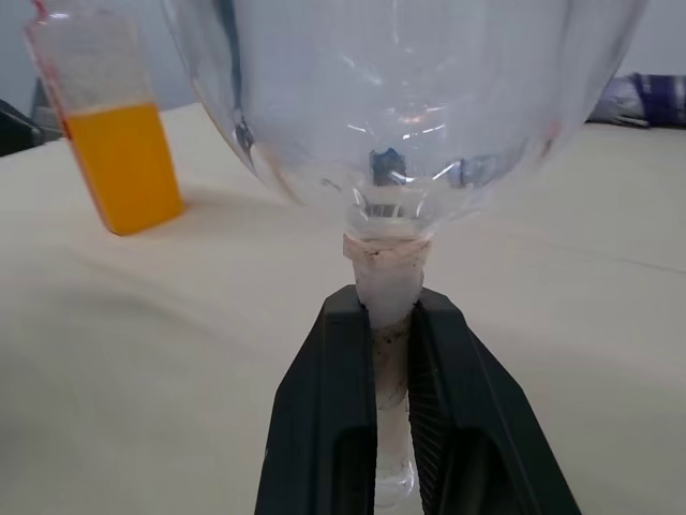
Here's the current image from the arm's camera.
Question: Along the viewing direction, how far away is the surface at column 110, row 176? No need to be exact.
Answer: 28 cm.

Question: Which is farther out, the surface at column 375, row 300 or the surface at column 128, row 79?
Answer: The surface at column 128, row 79.

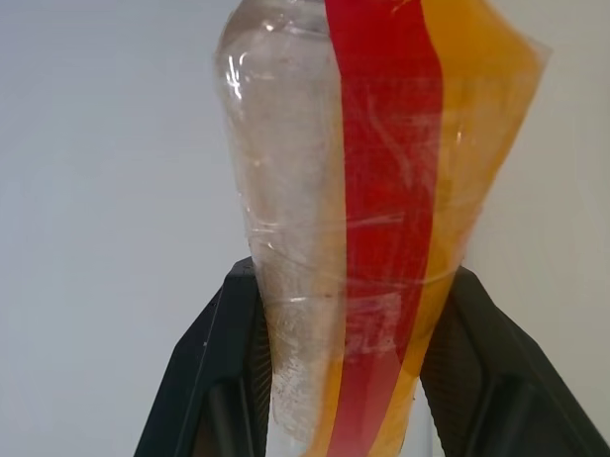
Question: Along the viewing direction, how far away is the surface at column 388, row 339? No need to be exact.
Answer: 7 cm.

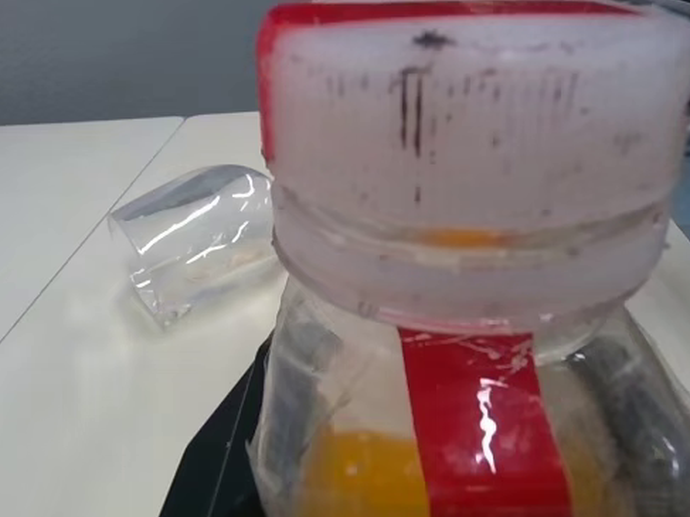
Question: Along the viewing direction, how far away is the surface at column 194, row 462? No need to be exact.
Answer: 7 cm.

